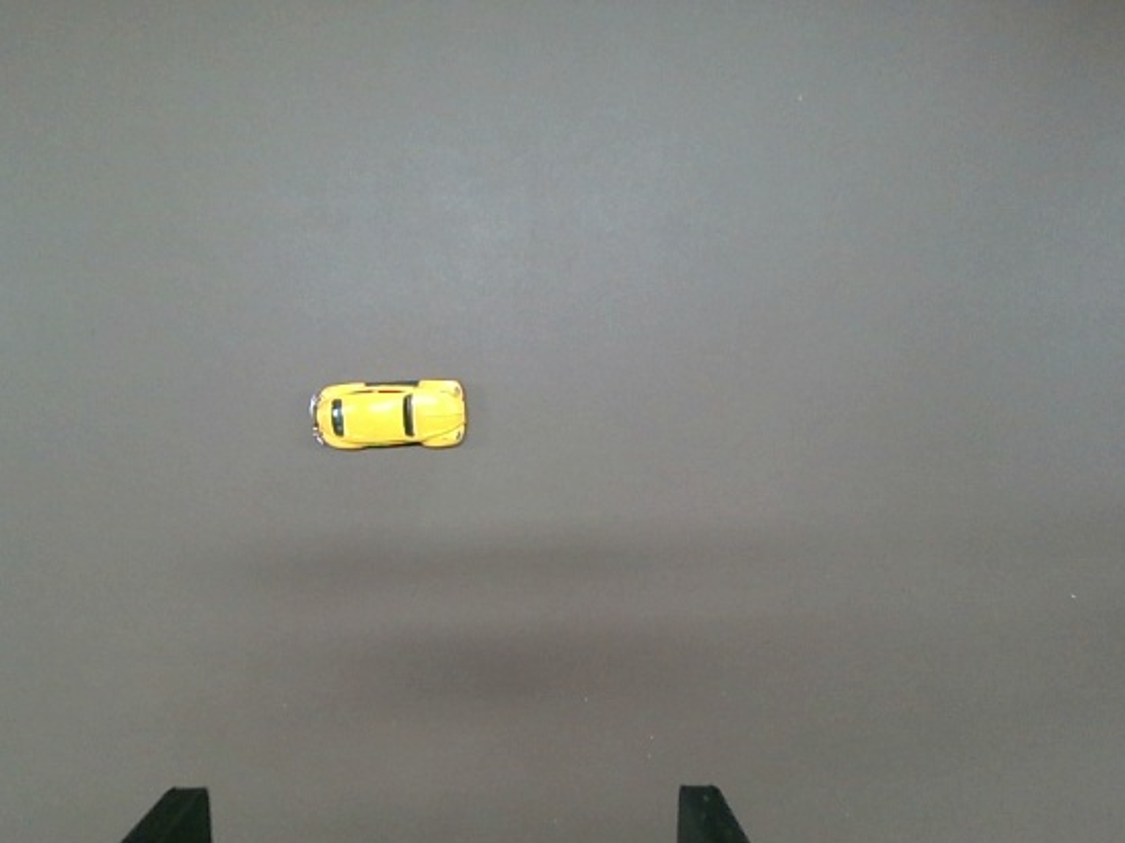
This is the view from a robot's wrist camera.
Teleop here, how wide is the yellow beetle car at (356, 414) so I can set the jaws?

Roughly 43 mm

